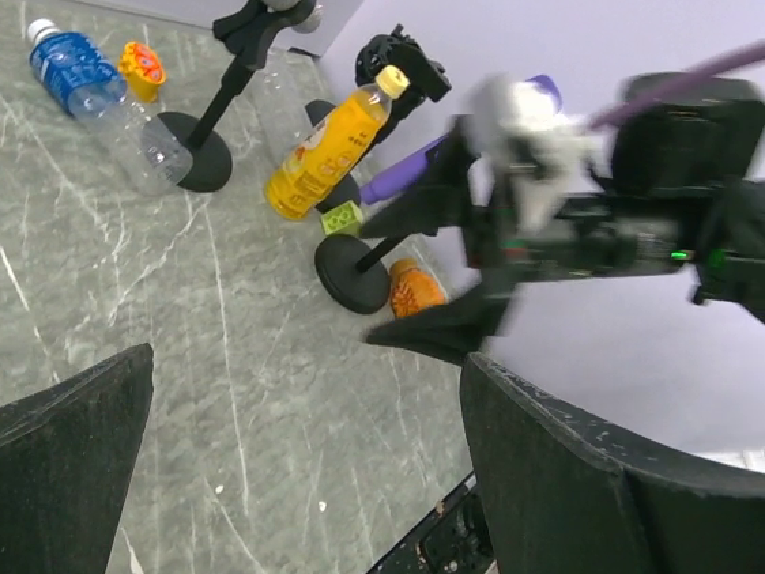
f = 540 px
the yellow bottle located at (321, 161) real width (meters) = 0.06
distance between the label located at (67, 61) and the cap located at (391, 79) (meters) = 0.32
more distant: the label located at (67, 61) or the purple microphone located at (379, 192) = purple microphone
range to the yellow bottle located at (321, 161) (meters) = 0.60
